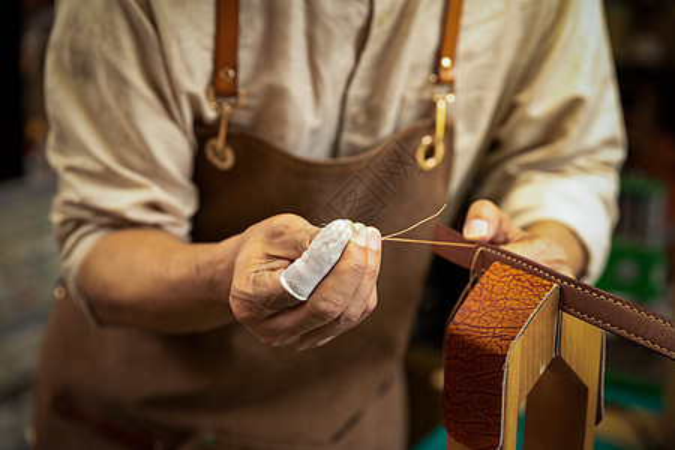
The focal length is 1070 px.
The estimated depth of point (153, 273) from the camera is 0.83 m.
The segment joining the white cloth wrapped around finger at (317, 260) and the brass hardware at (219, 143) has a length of 0.25 m.
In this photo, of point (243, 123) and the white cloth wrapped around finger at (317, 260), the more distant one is point (243, 123).
